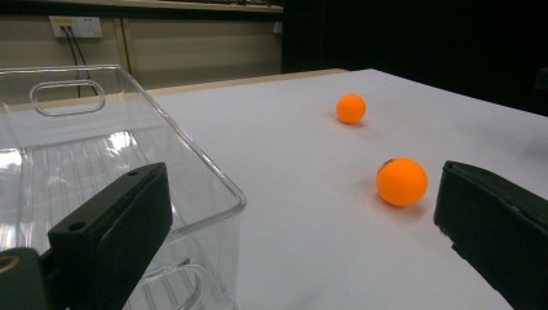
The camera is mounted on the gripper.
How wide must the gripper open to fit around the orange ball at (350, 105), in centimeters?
About 3.7 centimeters.

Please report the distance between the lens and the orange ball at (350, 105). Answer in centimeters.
About 37.0 centimeters.

